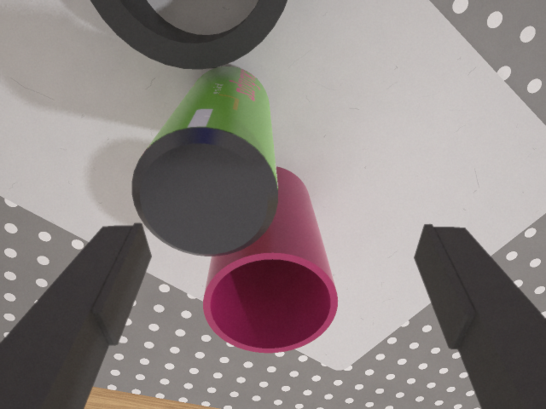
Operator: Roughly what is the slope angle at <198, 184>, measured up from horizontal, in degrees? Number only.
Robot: 0
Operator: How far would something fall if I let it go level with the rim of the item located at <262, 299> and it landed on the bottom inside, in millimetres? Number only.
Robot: 101
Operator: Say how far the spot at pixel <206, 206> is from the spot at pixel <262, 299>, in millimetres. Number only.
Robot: 125
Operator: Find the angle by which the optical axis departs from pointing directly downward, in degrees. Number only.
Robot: 29
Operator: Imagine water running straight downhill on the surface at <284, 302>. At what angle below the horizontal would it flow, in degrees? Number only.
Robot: 89
